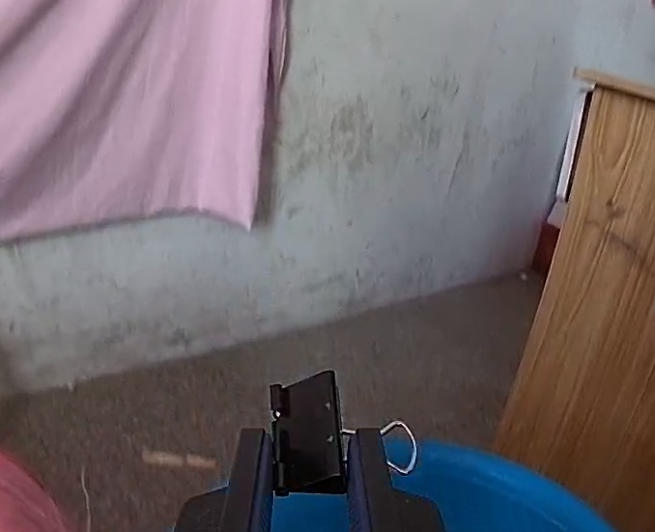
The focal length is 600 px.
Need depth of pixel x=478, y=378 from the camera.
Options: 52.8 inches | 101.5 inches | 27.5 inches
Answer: 52.8 inches
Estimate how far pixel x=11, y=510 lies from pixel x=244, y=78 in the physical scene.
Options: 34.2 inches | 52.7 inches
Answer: 34.2 inches
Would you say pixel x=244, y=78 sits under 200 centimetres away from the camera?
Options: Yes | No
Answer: Yes
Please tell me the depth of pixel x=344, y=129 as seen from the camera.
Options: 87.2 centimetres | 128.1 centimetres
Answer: 128.1 centimetres
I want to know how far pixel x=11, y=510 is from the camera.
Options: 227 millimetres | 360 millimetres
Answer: 227 millimetres
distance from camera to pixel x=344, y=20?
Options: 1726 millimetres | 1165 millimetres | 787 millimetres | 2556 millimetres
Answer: 1165 millimetres
